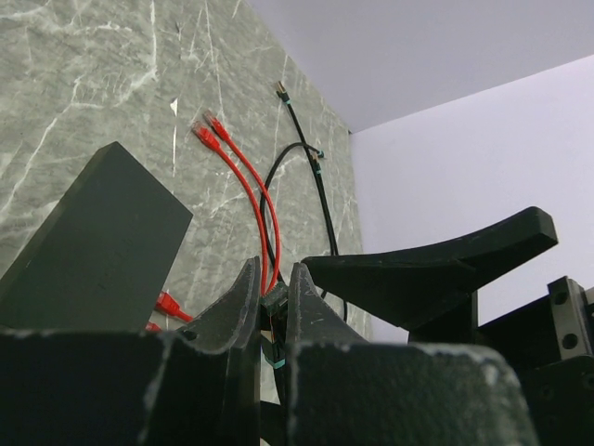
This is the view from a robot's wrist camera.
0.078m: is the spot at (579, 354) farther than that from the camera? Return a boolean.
True

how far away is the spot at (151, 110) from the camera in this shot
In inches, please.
About 14.7in.

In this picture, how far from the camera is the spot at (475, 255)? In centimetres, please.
About 16.2cm.

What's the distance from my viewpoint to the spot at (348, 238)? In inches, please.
About 32.1in.

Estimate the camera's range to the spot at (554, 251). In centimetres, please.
About 72.6cm.

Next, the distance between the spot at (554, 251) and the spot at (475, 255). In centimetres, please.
About 71.8cm.

